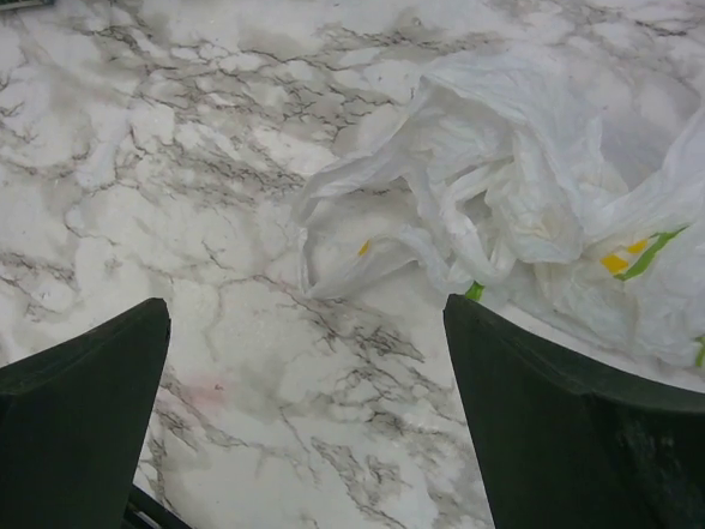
[request] The bag at pixel (498,120) — how far ahead of the fingertips along the approach axis? (Unit: cm) Just the number.
[reply] 13.6
[request] Operator check: the bag at pixel (498,120) left or right of TCP?
[reply] right
